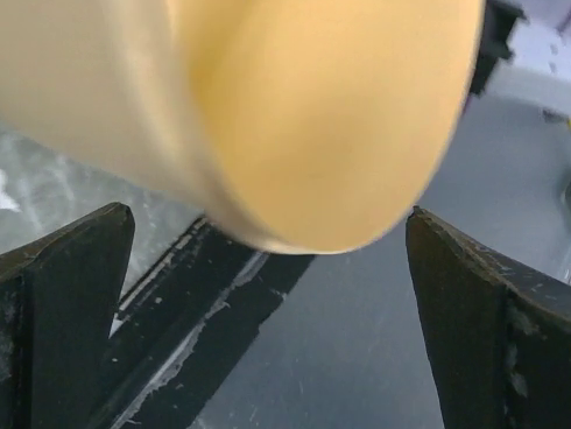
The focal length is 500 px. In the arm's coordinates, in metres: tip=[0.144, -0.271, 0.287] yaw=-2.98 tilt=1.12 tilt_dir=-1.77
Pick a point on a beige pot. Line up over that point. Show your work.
Beige pot: at (208, 25)
Going straight down, the gripper lands at: (243, 214)
Gap right in the image ≈ 0.067 m, after correcting for the viewing angle (in raw pixels, the point is left of the landing spot)
Gap up in the image ≈ 0.128 m
Image right, in the arm's axes = (cos(yaw), sin(yaw)) = (cos(-2.98), sin(-2.98)) = (-0.987, -0.161)
Image up, in the arm's axes = (-sin(yaw), cos(yaw)) = (0.161, -0.987)
Move = gap right · image right + gap up · image up = 0.067 · (-0.987, -0.161) + 0.128 · (0.161, -0.987) = (-0.046, -0.137) m
New position = tip + move = (0.144, -0.271) + (-0.046, -0.137) = (0.098, -0.408) m
Length of the move = √((-0.046)² + (-0.137)²) = 0.145 m
Lined up to begin with (within 0.02 m)? 0.145 ≥ 0.02, so no
